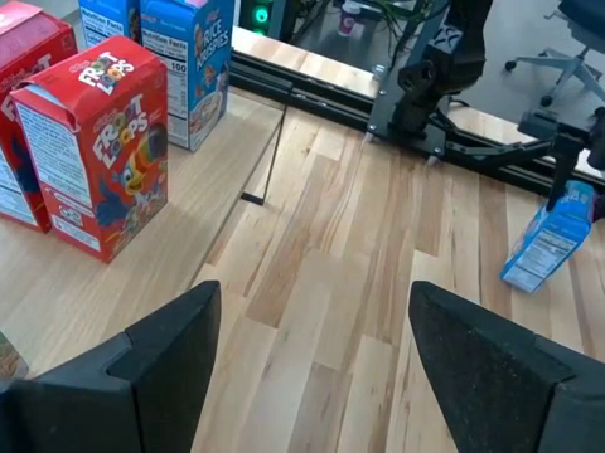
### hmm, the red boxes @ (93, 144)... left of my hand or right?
left

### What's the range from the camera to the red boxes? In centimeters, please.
20 centimetres

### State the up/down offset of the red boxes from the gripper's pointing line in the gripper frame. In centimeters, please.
up: 3 centimetres

